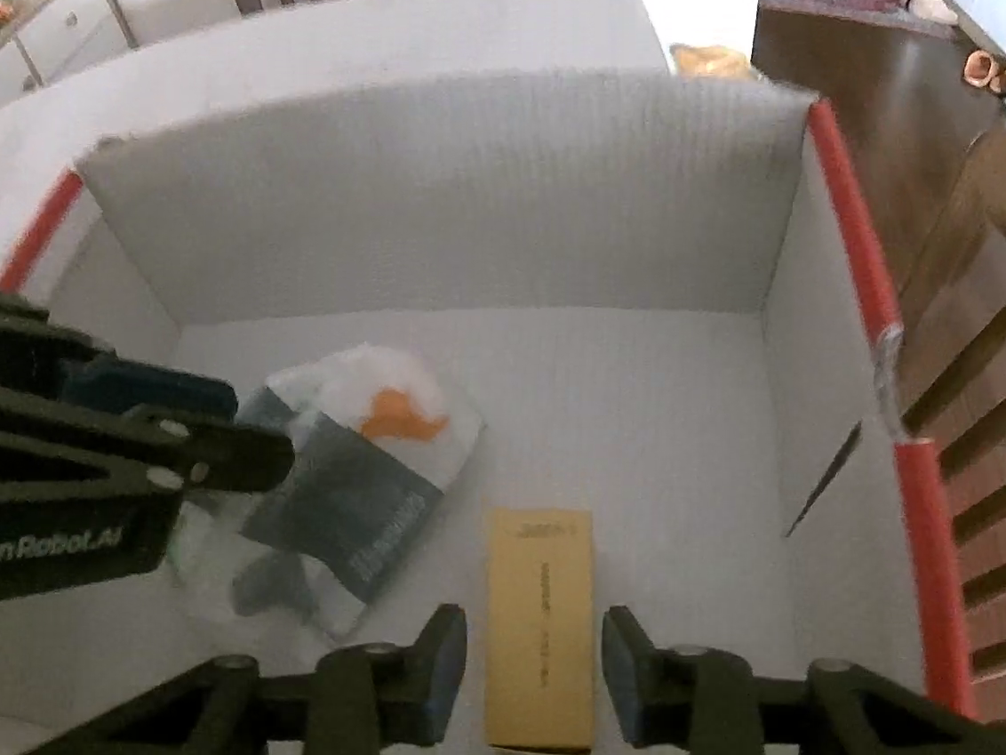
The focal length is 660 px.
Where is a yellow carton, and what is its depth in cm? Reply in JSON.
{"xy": [541, 624], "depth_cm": 18.1}
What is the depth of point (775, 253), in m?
0.23
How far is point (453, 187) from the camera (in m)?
0.22
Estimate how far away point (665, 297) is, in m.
0.26
